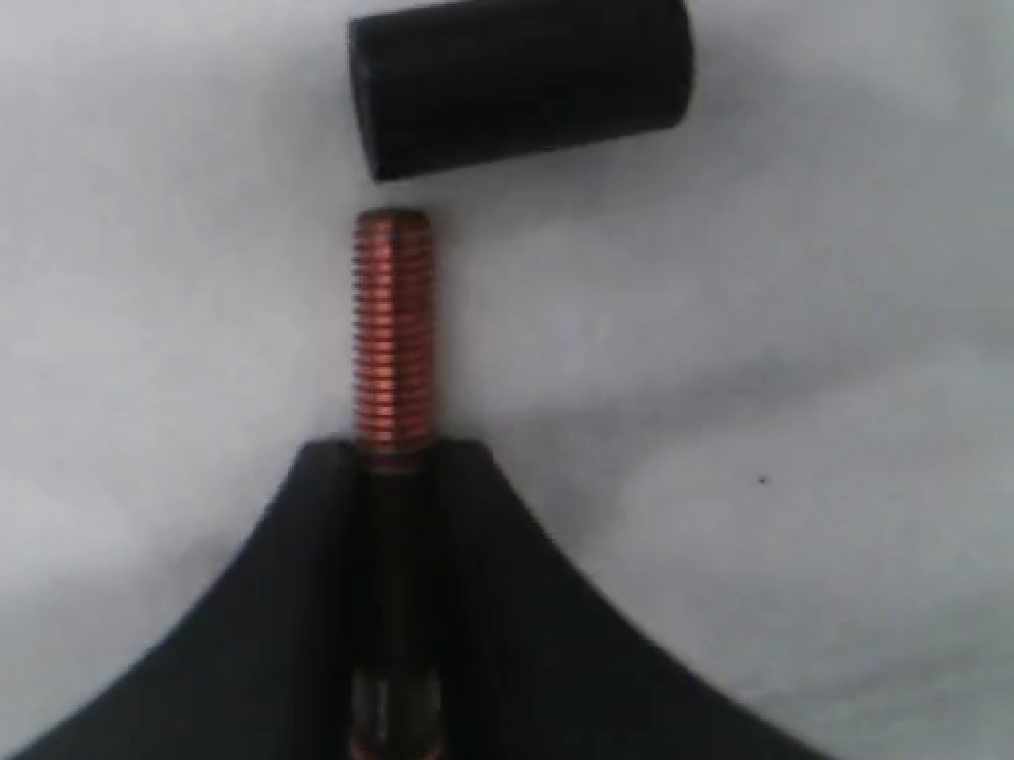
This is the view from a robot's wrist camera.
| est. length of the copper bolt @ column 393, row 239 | 3 centimetres. |
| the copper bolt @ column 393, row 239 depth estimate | 11 centimetres. |
